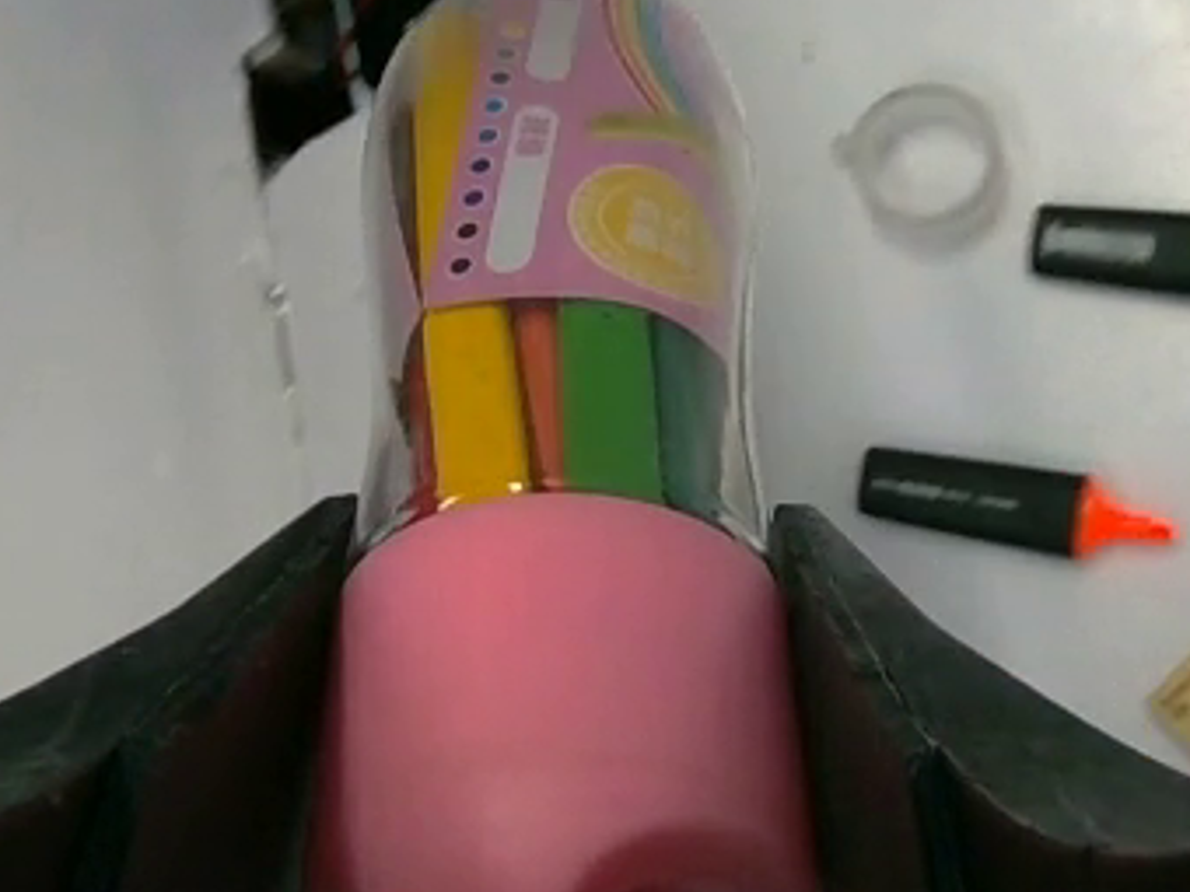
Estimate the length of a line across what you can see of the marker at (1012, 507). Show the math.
Actual size ≈ 10.0 cm
Opposite edges: (858, 485), (1176, 531)
Size in the image = √((1176 − 858)² + (531 − 485)²) = 321 px
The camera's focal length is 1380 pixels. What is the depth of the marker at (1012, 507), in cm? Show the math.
Distance from the camera = focal length × actual size ÷ size in the image = 1380 × 10.0 ÷ 321 = 43.0 cm
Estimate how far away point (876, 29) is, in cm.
48.8
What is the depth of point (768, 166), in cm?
49.9
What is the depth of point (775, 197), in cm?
49.7
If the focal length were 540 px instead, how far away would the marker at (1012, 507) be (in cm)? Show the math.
Distance from the camera = focal length × actual size ÷ size in the image = 540 × 10.0 ÷ 321 = 16.8 cm
